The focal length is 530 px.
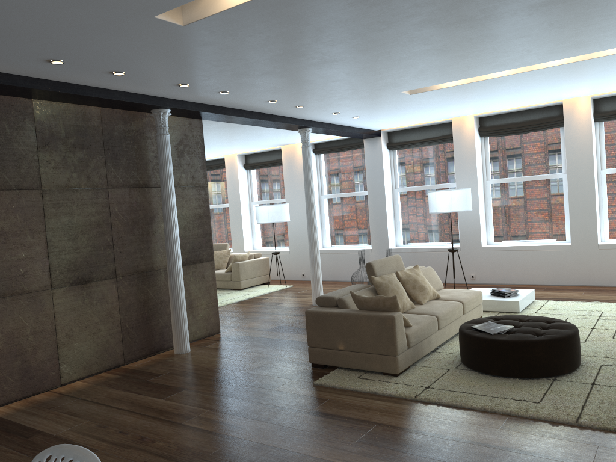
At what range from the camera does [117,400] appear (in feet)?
16.0

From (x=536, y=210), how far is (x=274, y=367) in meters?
6.00

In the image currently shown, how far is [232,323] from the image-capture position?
25.8 feet

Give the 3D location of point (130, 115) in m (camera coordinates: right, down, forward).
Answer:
(-2.07, -1.35, 6.22)

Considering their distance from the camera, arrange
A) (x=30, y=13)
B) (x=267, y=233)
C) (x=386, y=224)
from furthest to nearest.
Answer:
(x=267, y=233)
(x=386, y=224)
(x=30, y=13)

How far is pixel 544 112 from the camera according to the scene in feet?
29.6

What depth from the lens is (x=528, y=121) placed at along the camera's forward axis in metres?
9.16

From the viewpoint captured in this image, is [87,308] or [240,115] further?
[240,115]

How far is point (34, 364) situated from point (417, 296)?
4.11 m

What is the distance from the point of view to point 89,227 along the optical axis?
18.8ft

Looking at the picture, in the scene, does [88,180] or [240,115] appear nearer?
[88,180]

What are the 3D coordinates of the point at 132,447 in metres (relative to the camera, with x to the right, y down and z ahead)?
(-1.26, 1.56, 3.83)

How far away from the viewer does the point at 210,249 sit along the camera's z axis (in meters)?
7.19

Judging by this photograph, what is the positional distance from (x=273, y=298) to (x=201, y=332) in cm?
293

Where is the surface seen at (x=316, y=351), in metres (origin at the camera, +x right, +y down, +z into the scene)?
(0.09, 1.20, 5.33)

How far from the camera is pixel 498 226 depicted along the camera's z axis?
31.7 feet

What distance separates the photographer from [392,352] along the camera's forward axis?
15.9ft

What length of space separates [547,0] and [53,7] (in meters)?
3.41

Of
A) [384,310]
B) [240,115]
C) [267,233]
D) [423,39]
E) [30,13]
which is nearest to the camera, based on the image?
[30,13]

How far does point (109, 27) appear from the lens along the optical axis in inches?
149

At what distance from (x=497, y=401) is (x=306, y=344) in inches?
105

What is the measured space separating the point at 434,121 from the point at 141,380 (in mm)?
6944

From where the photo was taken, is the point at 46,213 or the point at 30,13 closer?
the point at 30,13
